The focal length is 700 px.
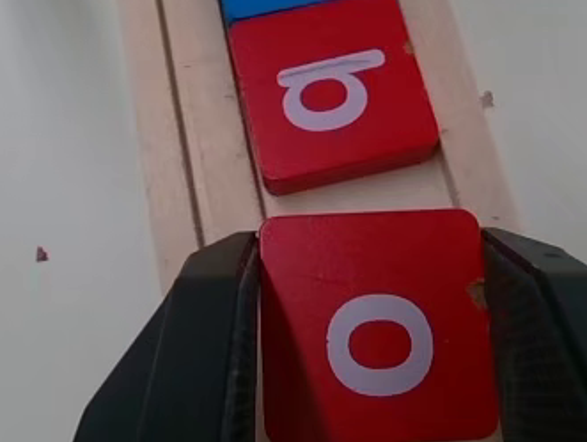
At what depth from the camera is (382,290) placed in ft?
0.31

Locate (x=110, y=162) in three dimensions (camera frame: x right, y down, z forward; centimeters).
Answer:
(-3.6, -1.2, 13.9)

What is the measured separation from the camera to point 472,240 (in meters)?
0.10

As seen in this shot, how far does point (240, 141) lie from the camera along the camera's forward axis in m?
0.12

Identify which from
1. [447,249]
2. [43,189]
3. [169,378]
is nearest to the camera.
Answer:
[169,378]

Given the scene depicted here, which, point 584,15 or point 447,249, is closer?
point 447,249

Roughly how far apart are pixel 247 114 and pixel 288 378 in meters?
0.04

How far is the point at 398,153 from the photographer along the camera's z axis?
110 millimetres

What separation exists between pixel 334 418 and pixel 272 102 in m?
0.05

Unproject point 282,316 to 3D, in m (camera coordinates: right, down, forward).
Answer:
(-0.001, 0.013, 0.094)

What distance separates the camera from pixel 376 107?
0.360ft

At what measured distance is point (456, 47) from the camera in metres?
0.12

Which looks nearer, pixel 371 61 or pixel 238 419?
pixel 238 419

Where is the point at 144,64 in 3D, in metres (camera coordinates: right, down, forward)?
(-0.026, -0.028, 0.122)

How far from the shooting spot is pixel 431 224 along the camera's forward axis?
0.319 feet

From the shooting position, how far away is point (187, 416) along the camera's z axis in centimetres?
6.5

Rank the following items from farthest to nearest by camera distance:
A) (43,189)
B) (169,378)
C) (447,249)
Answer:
(43,189) → (447,249) → (169,378)

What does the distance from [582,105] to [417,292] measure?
66mm

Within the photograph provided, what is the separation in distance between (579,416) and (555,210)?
0.07 metres

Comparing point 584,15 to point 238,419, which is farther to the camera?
point 584,15

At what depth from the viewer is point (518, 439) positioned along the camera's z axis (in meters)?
0.09

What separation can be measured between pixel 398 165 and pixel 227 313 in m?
0.05

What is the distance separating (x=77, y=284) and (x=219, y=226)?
0.04 metres
